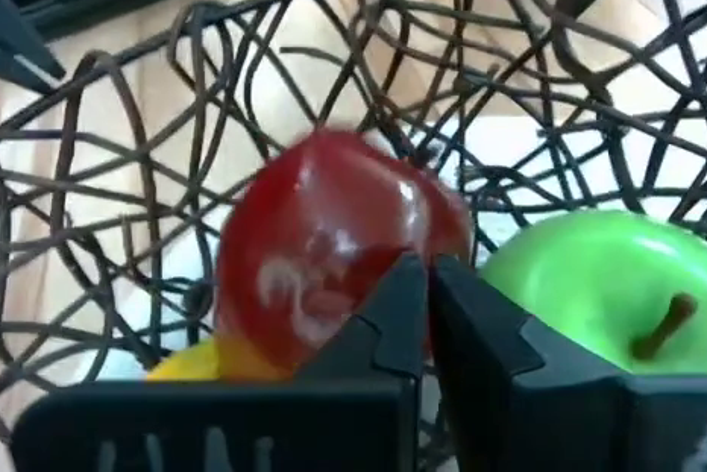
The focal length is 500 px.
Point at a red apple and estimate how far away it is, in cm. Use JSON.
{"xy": [322, 267], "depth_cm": 12.3}
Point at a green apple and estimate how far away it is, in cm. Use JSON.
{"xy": [618, 290], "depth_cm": 11.6}
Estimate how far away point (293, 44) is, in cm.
30.8
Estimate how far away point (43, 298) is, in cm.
24.2
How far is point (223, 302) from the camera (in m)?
0.135
